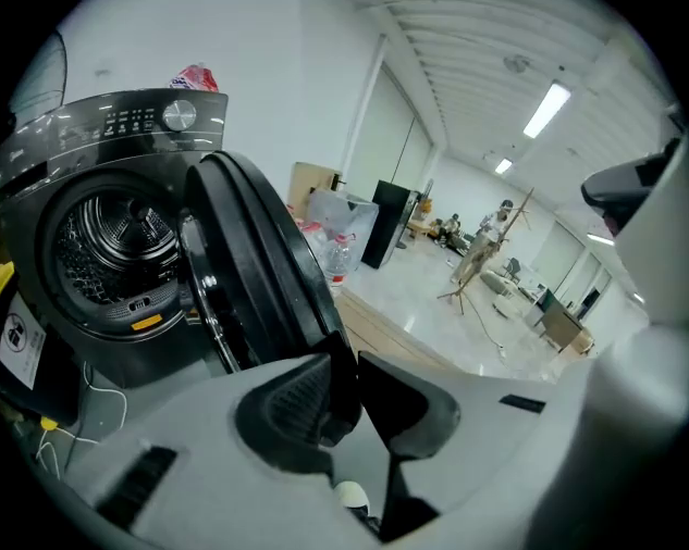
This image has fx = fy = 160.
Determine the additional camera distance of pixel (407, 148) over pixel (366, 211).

about 1.29 m

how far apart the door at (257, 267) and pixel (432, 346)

about 1.56 m

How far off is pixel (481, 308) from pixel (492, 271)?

about 1.76 m

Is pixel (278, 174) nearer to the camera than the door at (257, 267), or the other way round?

the door at (257, 267)

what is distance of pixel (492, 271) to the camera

about 3.03 m

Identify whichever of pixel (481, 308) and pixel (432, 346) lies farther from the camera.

pixel (481, 308)

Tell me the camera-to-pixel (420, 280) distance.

about 2.22 m

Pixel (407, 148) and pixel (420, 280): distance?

about 2.72 m

